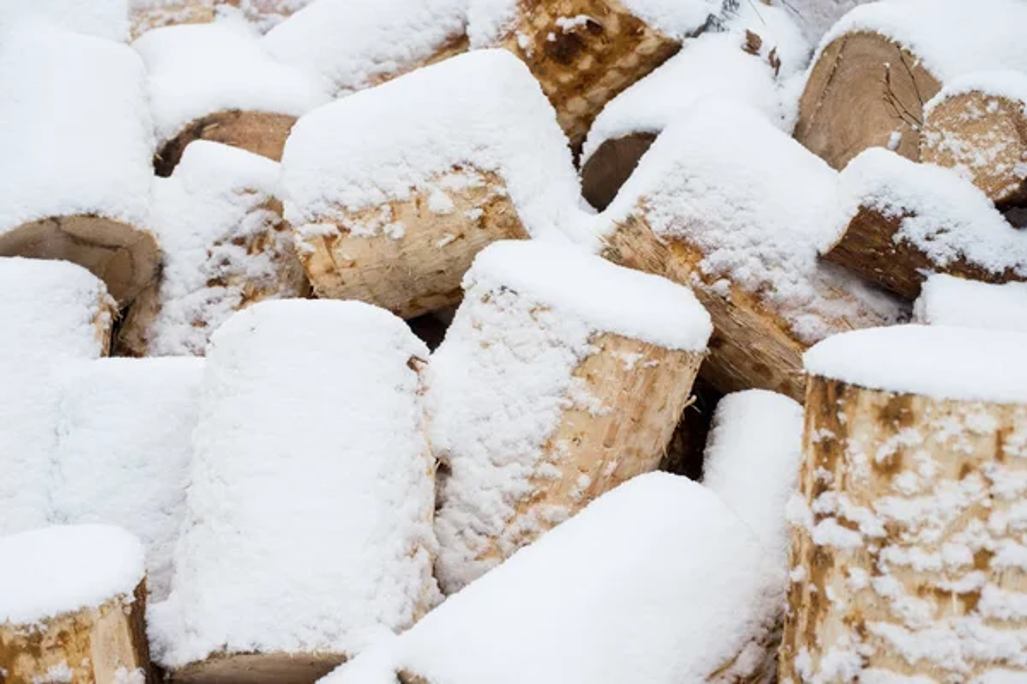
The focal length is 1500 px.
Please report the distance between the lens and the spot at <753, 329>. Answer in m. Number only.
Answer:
1.53
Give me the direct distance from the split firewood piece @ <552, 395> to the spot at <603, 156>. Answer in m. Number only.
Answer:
0.51
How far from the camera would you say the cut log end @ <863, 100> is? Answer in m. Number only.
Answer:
1.73
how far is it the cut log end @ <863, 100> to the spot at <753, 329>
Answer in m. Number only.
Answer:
0.37
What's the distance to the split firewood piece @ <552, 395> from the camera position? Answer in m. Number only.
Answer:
1.40
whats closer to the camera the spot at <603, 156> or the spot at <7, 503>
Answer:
spot at <7, 503>
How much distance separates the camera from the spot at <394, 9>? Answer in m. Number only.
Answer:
1.95
